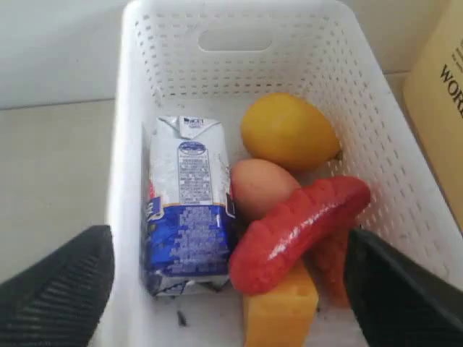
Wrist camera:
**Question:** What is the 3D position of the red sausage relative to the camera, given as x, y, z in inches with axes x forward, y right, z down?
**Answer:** (6.9, 1.3, 1.4)

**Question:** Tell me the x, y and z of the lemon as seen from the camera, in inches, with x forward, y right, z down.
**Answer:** (8.9, 1.4, -0.7)

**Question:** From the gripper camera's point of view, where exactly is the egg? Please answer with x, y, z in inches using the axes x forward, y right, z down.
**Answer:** (8.4, 0.7, 0.7)

